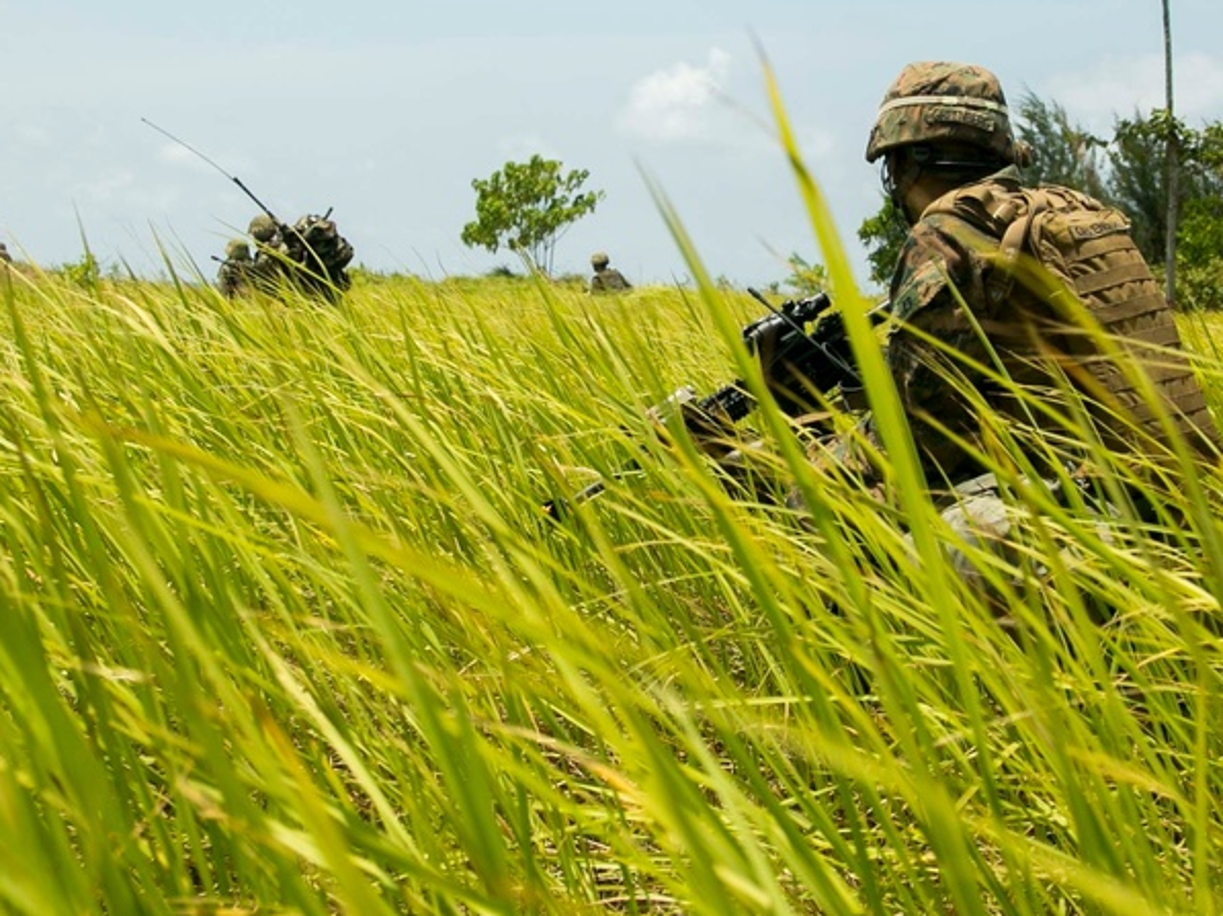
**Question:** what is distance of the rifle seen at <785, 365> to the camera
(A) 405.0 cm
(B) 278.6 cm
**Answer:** A

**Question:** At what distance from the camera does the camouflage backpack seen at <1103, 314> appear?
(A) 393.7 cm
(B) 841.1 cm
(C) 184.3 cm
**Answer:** A

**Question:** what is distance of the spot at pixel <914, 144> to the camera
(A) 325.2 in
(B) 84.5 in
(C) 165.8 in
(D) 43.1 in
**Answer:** C

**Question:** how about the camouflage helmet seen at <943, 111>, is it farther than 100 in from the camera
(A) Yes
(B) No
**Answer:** A

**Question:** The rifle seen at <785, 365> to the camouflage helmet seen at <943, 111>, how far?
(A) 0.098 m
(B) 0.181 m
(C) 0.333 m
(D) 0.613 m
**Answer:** D

